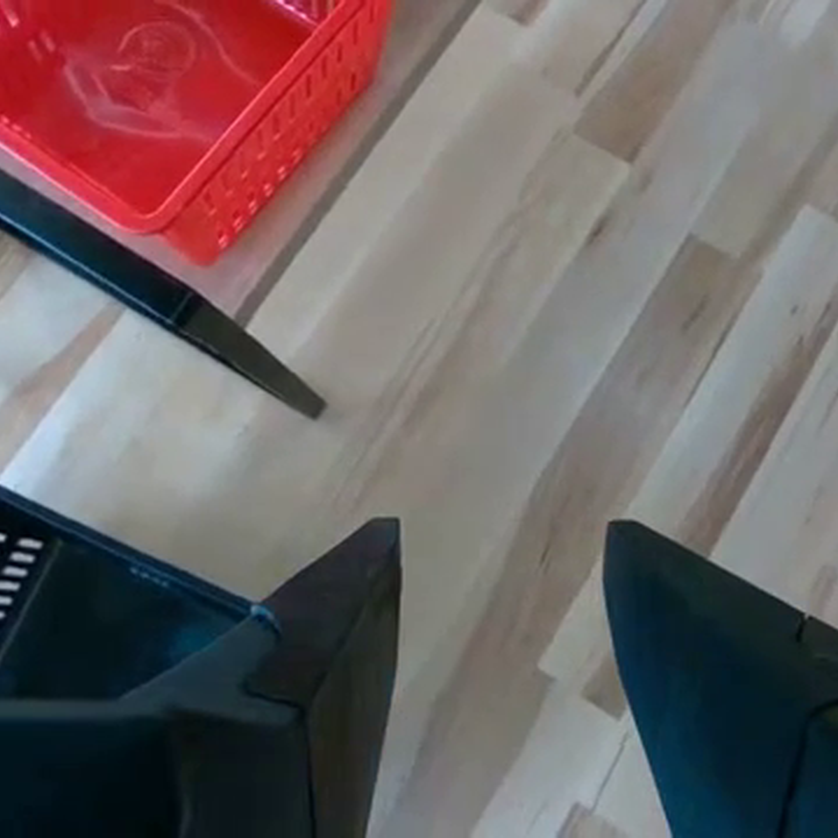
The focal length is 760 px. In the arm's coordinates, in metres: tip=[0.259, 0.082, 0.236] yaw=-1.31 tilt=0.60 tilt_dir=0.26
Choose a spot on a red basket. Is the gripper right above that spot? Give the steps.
Red basket: pixel (166, 101)
Spot straight below the gripper: (473, 600)
Error right in the picture ~ -0.102 m
Error up in the picture ~ 0.157 m
Picture right, in the arm's axes = (cos(yaw), sin(yaw)) = (cos(-1.31), sin(-1.31)) = (0.258, -0.966)
Picture up, in the arm's axes = (-sin(yaw), cos(yaw)) = (0.966, 0.258)
Move = error right * picture right + error up * picture up = -0.102 * (0.258, -0.966) + 0.157 * (0.966, 0.258) = (0.125, 0.139) m
Target = tip + move = (0.259, 0.082) + (0.125, 0.139) = (0.384, 0.221) m
Length of the move = sqrt(0.125**2 + 0.139**2) = 0.187 m
Lined up (within 0.02 m)? 0.187 >= 0.02, so no
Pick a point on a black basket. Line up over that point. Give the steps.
Black basket: pixel (57, 615)
Spot straight below the gripper: (473, 600)
Error right in the picture ~ -0.195 m
Error up in the picture ~ -0.006 m
Picture right, in the arm's axes = (cos(yaw), sin(yaw)) = (cos(-1.31), sin(-1.31)) = (0.258, -0.966)
Picture up, in the arm's axes = (-sin(yaw), cos(yaw)) = (0.966, 0.258)
Move = error right * picture right + error up * picture up = -0.195 * (0.258, -0.966) + (-0.006) * (0.966, 0.258) = (-0.056, 0.187) m
Target = tip + move = (0.259, 0.082) + (-0.056, 0.187) = (0.203, 0.269) m
Length of the move = sqrt((-0.056)**2 + 0.187**2) = 0.195 m
Lined up before the move (within 0.02 m)? 0.195 >= 0.02, so no
